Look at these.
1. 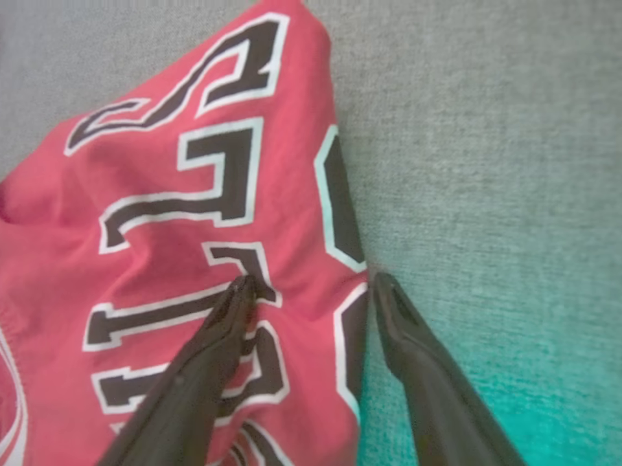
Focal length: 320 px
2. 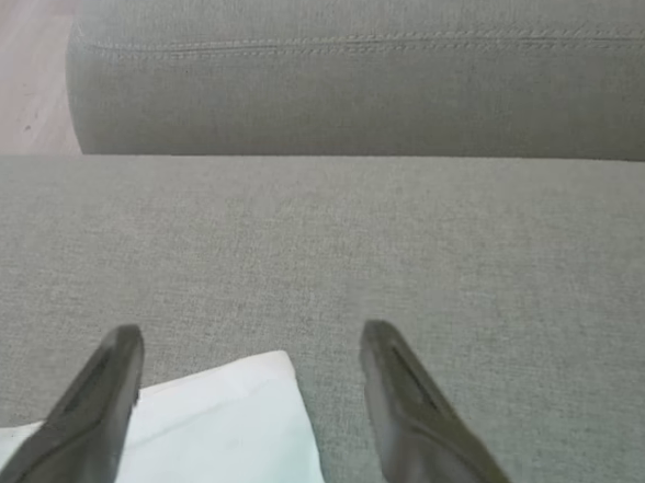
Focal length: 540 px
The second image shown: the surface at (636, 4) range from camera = 39.5 cm
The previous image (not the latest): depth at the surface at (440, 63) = 9.7 cm
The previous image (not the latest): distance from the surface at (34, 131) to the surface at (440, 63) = 22.7 cm
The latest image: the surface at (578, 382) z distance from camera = 20.0 cm
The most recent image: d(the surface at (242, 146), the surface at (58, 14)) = 94.6 cm
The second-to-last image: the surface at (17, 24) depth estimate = 24.6 cm
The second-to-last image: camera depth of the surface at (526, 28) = 9.0 cm
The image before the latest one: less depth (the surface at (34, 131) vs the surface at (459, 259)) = the surface at (459, 259)
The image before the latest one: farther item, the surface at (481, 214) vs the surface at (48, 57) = the surface at (48, 57)
